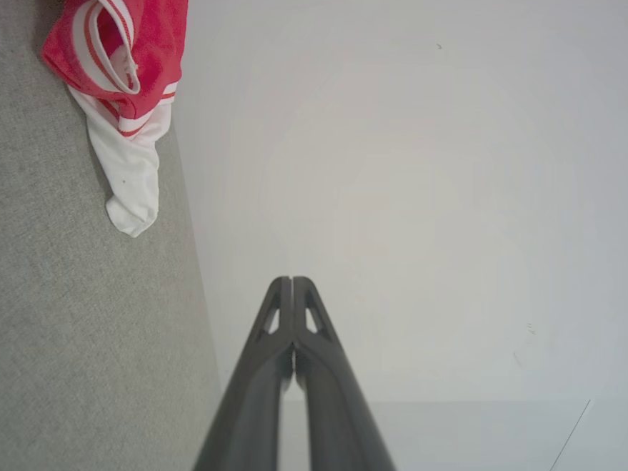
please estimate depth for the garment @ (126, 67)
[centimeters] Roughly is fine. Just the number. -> 16
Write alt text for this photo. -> A gray gripper points toward a white wall, with crumpled red and white fabric on a gray surface at the upper left.
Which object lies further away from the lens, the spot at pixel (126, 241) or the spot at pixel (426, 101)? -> spot at pixel (426, 101)
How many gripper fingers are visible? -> There are two gripper fingers visible.
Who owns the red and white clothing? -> Can't tell from the photo.
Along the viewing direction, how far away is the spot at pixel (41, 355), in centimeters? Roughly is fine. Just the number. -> 16
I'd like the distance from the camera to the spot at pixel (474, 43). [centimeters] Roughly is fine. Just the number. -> 47
